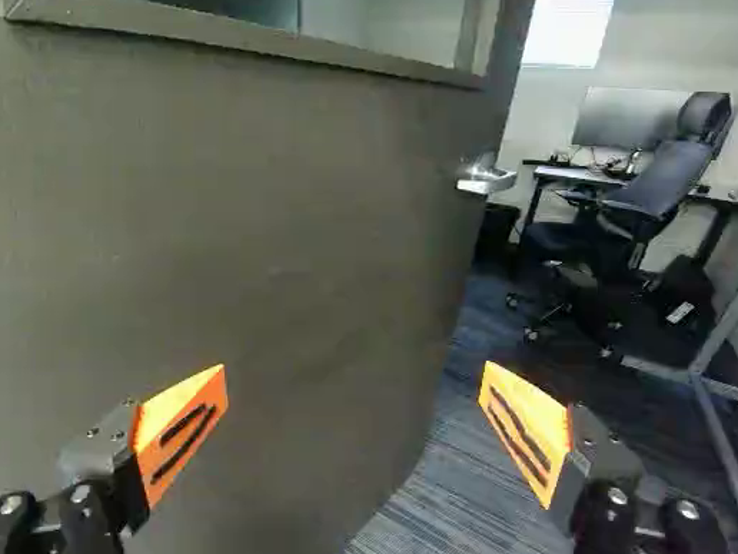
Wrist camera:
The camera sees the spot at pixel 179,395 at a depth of 14.2 centimeters.
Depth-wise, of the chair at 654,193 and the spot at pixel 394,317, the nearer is the spot at pixel 394,317.
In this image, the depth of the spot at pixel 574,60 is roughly 254.7 centimeters.
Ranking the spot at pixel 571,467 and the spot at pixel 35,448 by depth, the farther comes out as the spot at pixel 35,448.
